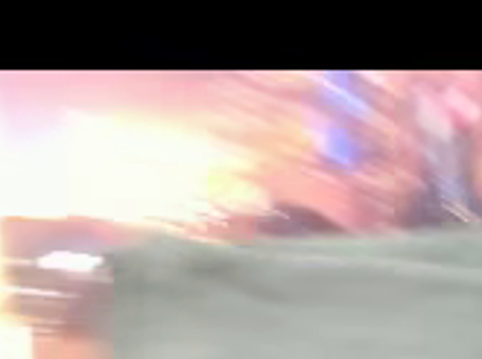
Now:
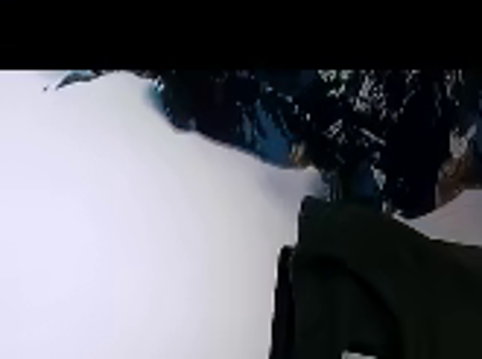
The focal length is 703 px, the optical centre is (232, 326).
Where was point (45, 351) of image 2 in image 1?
out of view
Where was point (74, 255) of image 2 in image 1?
out of view
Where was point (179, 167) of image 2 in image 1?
out of view
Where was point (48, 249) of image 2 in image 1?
out of view
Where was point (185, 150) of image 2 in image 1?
out of view
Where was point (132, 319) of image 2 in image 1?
out of view
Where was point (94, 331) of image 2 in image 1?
out of view
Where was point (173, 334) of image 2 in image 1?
out of view
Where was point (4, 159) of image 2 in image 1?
out of view
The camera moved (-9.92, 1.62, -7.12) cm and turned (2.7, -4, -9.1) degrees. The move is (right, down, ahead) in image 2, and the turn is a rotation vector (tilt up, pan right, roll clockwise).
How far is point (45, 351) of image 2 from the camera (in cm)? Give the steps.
Same point in image 1: out of view, so can't triangulate
Depth by eye ≈ 38.8 cm
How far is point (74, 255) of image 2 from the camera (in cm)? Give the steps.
Same point in image 1: out of view, so can't triangulate
Depth by eye ≈ 38.4 cm
